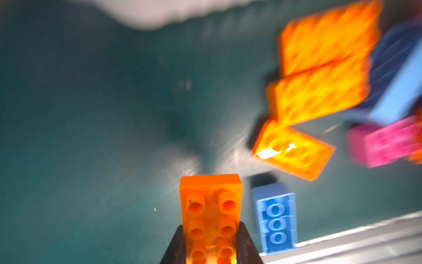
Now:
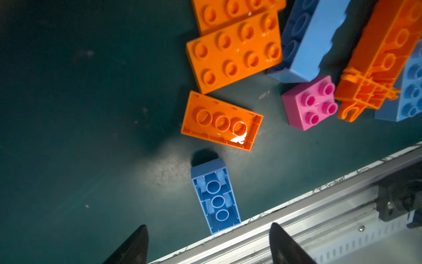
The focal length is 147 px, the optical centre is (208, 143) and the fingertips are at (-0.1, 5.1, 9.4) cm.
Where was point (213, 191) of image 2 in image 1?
[273, 214]
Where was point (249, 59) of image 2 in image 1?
[331, 100]
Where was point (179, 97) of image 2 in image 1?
[254, 124]
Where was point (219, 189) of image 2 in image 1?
[280, 214]
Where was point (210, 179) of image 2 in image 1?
[274, 202]
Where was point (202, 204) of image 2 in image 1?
[261, 224]
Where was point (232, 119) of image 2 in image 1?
[303, 149]
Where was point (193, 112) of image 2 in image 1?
[268, 140]
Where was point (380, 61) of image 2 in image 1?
out of view
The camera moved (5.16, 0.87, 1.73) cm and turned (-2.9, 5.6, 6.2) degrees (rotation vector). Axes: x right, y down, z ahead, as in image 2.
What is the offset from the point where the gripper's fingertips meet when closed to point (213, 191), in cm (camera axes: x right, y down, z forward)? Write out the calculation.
In image 1: (273, 214)
Lens distortion: small
Corrected for the turn = (273, 214) rotated by (2.9, -5.6, -6.2) degrees = (262, 196)
Disparity in x = 262 - 213 = 49 px
Pixels from centre = 262 - 208 = 54 px
Depth = (focal length × move right - pixels from centre × move ahead) / disparity = (147 × 5.16 - 54 × 1.73) / 49 = (758.52 - 93.42) / 49 = 665.1 / 49 = 13.6 cm
Right of the camera ≈ 0.4 cm
Down from the camera ≈ 4.1 cm
Offset = (right, down, depth) - fingertips = (0.4, 4.1, 13.6) - (-0.1, 5.1, 9.4) = (0.5, -1.0, 4.2) cm
Would the fingertips close on that exact spot? no
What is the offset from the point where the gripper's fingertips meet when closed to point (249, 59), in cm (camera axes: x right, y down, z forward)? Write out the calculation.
In image 1: (331, 100)
Lens distortion: small
Corrected for the turn = (331, 100) rotated by (2.9, -5.6, -6.2) degrees = (305, 83)
Disparity in x = 305 - 249 = 56 px
Pixels from centre = 305 - 208 = 97 px
Depth = (focal length × move right - pixels from centre × move ahead) / disparity = (147 × 5.16 - 97 × 1.73) / 56 = (758.52 - 167.81) / 56 = 590.71 / 56 = 10.5 cm
Right of the camera ≈ 3.0 cm
Down from the camera ≈ -5.6 cm
Offset = (right, down, depth) - fingertips = (3.0, -5.6, 10.5) - (-0.1, 5.1, 9.4) = (3.1, -10.7, 1.1) cm
Would the fingertips close on that exact spot? no
